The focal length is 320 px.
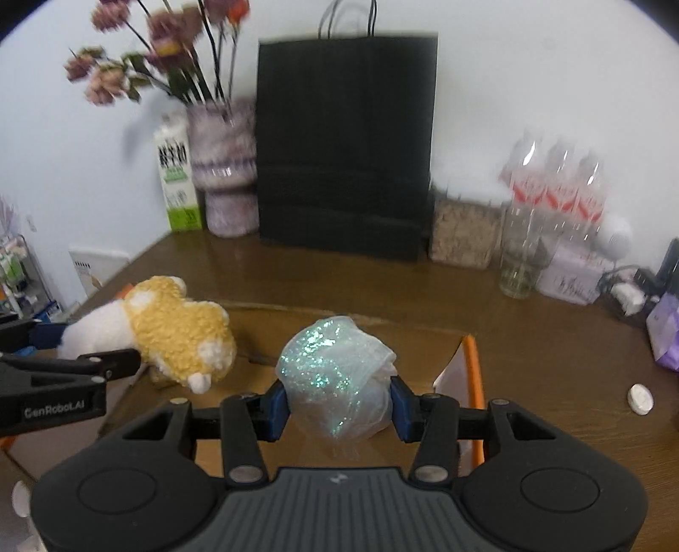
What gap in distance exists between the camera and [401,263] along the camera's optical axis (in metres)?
0.452

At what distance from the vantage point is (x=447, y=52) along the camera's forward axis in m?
0.341

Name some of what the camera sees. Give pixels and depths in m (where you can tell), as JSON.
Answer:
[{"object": "open cardboard box", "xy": [425, 336], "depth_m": 0.241}, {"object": "white tablet", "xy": [640, 399]}, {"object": "glittery translucent ball", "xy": [335, 374], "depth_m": 0.119}]

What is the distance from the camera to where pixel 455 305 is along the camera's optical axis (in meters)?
0.377

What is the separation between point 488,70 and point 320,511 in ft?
1.772

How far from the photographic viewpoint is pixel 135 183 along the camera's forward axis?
635mm

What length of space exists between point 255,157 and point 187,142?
0.459 feet

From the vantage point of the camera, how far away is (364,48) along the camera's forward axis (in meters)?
0.295

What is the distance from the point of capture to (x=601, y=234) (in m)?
0.383

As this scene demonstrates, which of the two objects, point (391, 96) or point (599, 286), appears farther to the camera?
point (599, 286)

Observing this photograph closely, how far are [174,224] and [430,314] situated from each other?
1.637 ft

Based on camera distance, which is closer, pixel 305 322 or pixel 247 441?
pixel 247 441

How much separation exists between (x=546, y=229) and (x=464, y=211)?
0.135m

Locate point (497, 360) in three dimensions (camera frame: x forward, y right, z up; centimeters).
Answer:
(30.3, 16.6, -5.6)

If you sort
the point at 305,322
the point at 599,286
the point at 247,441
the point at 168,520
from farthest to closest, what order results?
the point at 599,286 > the point at 305,322 > the point at 247,441 > the point at 168,520

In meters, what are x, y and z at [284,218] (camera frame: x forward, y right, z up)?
(0.468, -0.086, 0.136)

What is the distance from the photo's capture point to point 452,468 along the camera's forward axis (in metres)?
0.059

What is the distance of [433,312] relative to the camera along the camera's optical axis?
36.8cm
